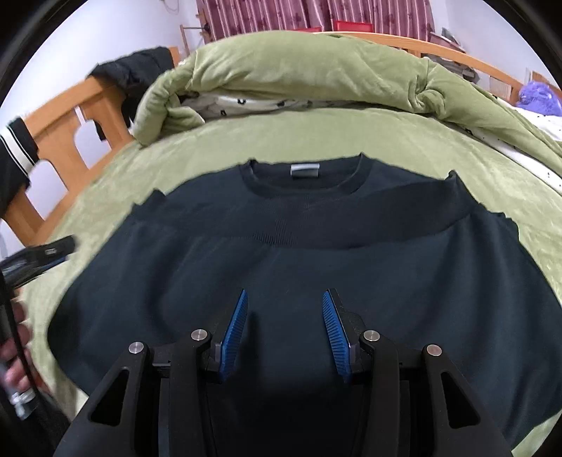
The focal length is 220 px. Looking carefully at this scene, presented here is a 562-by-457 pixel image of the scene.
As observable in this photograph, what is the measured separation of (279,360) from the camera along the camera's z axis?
119 millimetres

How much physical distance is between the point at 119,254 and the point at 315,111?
1.670 ft

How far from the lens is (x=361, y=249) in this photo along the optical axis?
0.583 feet

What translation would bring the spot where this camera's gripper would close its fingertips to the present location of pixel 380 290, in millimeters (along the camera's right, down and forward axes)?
(69, 1, 17)

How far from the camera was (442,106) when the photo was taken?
0.362 metres

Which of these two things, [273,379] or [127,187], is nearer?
[273,379]

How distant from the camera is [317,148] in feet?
1.114

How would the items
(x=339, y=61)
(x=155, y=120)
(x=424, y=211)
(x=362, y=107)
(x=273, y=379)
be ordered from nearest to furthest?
(x=273, y=379) < (x=424, y=211) < (x=339, y=61) < (x=362, y=107) < (x=155, y=120)

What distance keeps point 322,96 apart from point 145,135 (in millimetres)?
565

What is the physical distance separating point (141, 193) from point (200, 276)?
1.020 feet

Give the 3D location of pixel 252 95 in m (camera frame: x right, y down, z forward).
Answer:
(-0.088, -0.386, 0.484)

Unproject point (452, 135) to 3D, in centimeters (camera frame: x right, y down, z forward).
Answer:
(37.5, -23.4, 33.7)

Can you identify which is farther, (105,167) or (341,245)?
(105,167)

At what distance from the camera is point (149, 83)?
0.504 m

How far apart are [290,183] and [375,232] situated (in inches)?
5.11

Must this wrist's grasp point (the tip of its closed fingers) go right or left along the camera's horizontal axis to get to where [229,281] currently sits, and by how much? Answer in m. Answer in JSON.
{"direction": "left", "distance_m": 0.044}

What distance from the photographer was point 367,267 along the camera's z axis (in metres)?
0.162

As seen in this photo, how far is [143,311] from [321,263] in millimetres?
152

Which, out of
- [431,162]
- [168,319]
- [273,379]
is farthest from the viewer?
[431,162]

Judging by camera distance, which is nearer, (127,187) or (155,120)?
(127,187)

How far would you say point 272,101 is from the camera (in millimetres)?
492

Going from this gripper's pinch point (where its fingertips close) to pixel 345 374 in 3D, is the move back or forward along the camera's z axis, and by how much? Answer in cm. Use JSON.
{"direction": "back", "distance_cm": 6.4}

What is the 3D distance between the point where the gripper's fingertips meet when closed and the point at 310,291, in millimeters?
30

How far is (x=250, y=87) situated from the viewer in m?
0.456

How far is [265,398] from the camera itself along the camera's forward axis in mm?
101

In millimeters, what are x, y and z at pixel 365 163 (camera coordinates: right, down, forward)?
(102, -97, 251)

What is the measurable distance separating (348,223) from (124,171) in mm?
636
